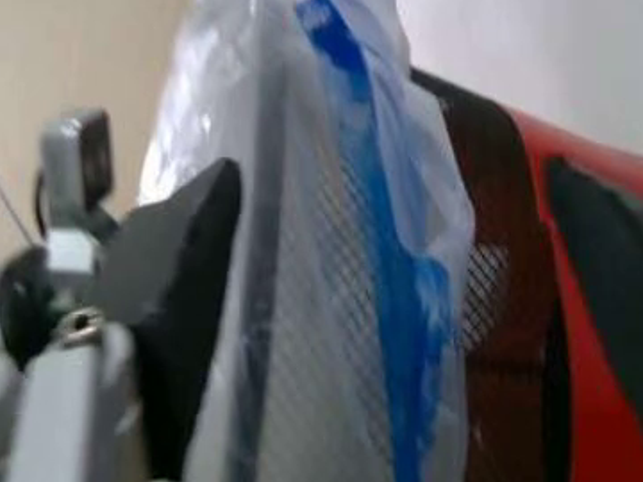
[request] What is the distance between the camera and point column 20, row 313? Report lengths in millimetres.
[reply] I'd estimate 378 millimetres.
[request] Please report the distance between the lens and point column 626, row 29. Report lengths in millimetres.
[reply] 568 millimetres or so.
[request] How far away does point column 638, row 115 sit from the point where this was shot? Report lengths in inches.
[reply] 24.2 inches.
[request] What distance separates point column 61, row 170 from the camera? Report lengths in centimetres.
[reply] The depth is 34.5 centimetres.
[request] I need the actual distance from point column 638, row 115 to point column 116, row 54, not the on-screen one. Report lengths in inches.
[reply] Looks like 61.8 inches.
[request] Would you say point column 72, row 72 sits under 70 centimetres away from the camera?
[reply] no
